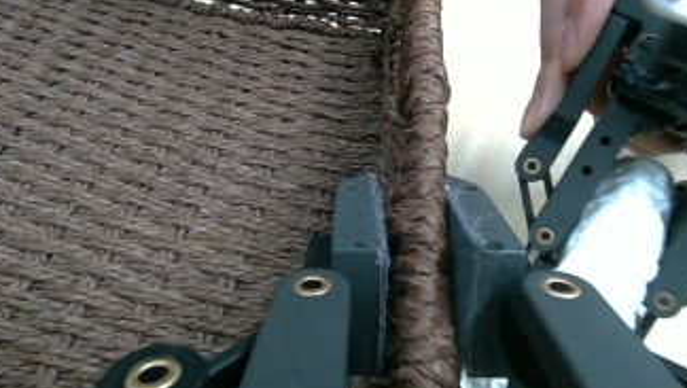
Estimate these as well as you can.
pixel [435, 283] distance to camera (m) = 0.081
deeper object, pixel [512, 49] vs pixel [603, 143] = pixel [512, 49]
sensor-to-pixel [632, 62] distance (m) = 0.120
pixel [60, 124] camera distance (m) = 0.235
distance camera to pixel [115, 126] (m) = 0.236
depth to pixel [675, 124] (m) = 0.125
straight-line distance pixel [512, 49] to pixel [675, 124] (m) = 0.202
